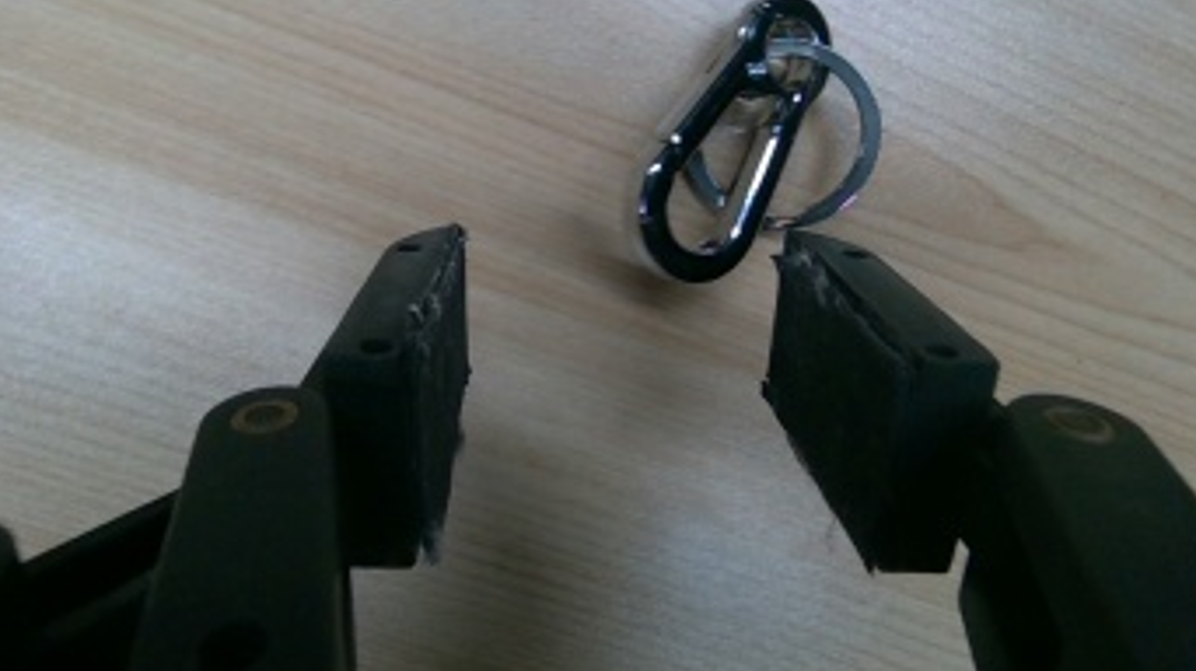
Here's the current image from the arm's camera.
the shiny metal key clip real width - 4.3 centimetres
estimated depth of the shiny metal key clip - 11.8 centimetres
